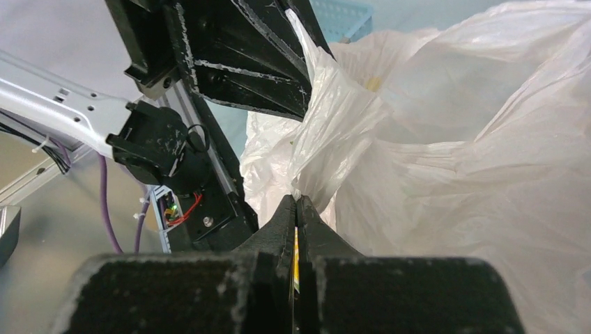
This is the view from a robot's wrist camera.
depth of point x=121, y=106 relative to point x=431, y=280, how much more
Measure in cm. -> approximately 31.8 cm
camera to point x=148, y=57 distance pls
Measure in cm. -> approximately 13.6 cm
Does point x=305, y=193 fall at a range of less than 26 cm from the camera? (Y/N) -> Y
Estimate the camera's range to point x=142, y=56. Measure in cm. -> approximately 13.4 cm
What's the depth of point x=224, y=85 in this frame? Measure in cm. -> approximately 15.4 cm
